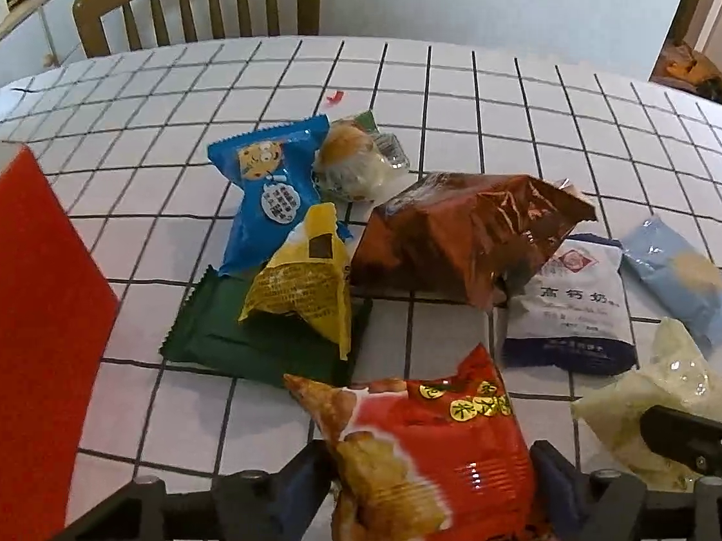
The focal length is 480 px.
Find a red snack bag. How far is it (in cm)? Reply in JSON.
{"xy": [436, 502], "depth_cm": 11.5}
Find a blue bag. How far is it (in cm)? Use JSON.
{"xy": [693, 290], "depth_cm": 23.5}
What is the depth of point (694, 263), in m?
0.24
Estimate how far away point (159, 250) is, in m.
0.23
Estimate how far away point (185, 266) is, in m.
0.23
